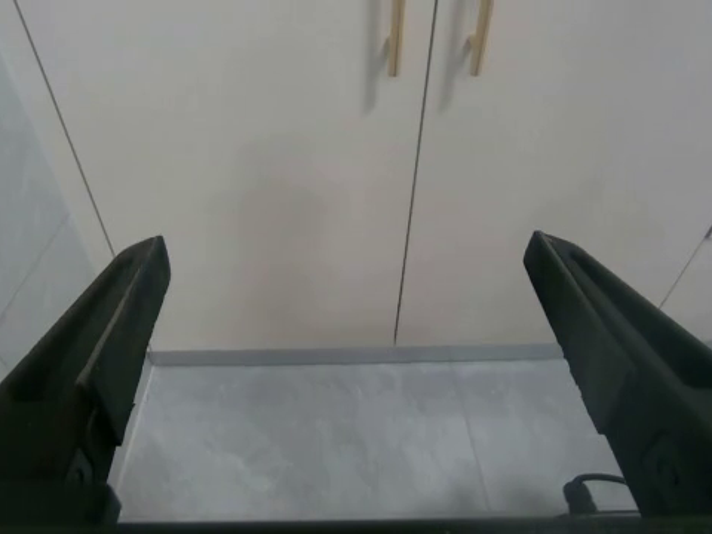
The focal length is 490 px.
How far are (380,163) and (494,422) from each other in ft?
1.60

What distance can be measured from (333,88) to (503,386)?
588mm

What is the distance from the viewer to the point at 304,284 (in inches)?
25.48

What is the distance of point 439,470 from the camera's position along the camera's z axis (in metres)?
0.74

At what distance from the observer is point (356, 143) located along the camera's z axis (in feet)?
1.71

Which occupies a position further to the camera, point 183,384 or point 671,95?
point 183,384

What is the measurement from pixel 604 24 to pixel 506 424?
1.904ft

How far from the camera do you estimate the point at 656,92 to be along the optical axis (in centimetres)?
52.5

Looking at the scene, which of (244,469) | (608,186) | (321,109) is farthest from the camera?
(244,469)

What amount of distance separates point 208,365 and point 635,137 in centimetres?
70.3

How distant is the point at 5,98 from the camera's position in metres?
0.40

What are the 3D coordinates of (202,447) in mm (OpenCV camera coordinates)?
(-241, 282, 729)

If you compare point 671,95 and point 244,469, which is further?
point 244,469

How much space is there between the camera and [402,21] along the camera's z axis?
0.45 metres

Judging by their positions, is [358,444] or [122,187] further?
[358,444]

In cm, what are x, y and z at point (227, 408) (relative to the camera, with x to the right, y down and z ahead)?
(-21.4, 23.4, 77.9)

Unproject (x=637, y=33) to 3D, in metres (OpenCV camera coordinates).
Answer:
(0.266, -0.223, 0.481)

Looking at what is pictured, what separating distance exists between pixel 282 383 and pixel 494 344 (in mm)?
353

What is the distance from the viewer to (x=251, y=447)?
0.74 meters

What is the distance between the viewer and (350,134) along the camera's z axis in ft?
1.69

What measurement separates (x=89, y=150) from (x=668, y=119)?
624mm

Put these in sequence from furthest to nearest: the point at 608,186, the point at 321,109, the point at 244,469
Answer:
the point at 244,469 → the point at 608,186 → the point at 321,109

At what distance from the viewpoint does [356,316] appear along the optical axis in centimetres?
70.0
